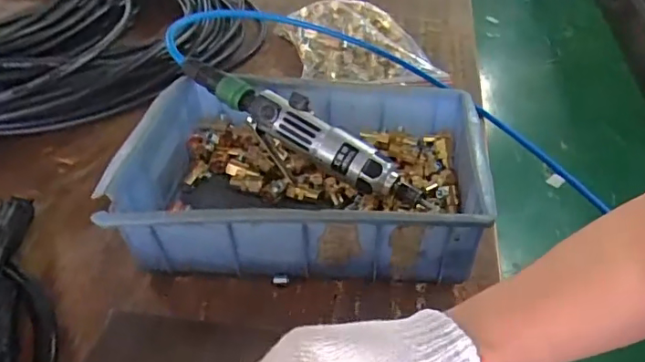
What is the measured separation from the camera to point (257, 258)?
1.446 ft

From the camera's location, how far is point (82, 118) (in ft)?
2.082

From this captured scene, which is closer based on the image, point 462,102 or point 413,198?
point 413,198

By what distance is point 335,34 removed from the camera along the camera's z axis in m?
0.693

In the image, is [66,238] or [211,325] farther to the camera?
[66,238]

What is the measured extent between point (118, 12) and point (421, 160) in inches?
20.86

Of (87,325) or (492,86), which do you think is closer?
(87,325)

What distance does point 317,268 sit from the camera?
1.461 ft

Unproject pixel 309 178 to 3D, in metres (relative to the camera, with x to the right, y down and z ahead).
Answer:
(-0.010, -0.003, 0.529)

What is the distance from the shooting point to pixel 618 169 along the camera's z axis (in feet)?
5.402

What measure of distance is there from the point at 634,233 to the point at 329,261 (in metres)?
0.236

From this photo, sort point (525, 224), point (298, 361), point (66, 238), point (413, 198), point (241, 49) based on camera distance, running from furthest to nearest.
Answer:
1. point (525, 224)
2. point (241, 49)
3. point (66, 238)
4. point (413, 198)
5. point (298, 361)

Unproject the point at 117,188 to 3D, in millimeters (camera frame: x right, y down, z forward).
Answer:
(-149, 6, 431)

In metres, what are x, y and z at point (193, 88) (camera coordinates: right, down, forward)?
(-0.121, -0.091, 0.553)

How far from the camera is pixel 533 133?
2.056 m

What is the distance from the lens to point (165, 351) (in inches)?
15.23

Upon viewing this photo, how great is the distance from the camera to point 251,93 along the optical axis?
521 mm

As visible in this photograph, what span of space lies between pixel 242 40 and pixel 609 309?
2.119 feet

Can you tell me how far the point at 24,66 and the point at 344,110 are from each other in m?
0.333

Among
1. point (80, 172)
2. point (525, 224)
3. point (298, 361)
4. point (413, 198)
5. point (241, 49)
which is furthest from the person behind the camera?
point (525, 224)

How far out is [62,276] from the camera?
462mm

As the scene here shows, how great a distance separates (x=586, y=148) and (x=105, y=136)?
4.962 ft

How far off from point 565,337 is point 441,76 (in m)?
0.453
